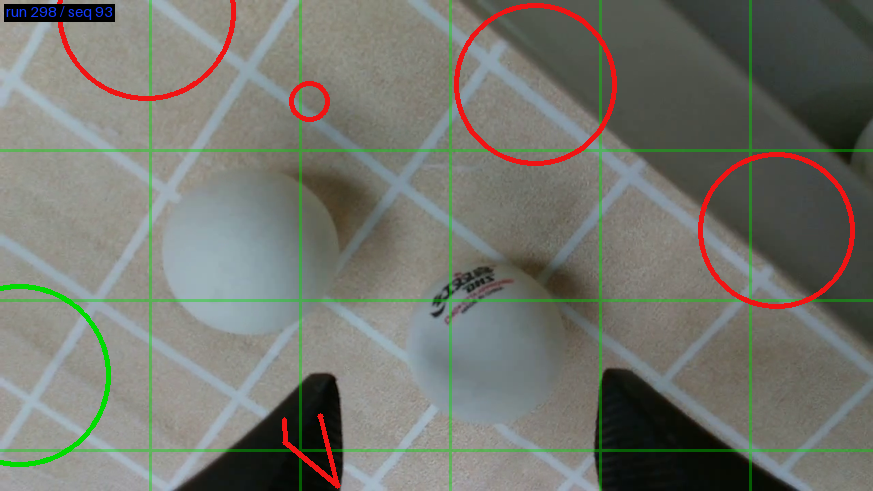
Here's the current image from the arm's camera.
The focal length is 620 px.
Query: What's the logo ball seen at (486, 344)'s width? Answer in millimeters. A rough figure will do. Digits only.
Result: 37
